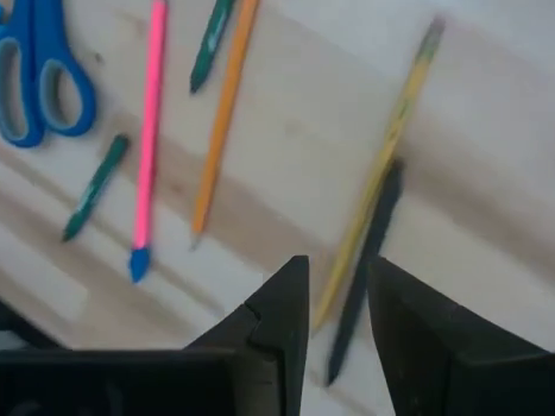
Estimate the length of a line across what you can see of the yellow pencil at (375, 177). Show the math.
Physical span ≈ 18.8 cm
Edges: (315, 330), (439, 19)
Span in pixels = √((439 − 315)² + (330 − 19)²) = 335 px
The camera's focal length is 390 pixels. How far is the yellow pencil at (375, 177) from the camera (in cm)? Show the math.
Depth = focal length × physical span / span in pixels = 390 × 18.8 / 335 = 21.9 cm
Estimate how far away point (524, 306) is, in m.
0.21
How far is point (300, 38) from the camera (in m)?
0.21
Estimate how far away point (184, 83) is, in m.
0.23
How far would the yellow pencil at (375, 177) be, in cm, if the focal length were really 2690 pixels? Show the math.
Depth = focal length × physical span / span in pixels = 2690 × 18.8 / 335 = 151.0 cm
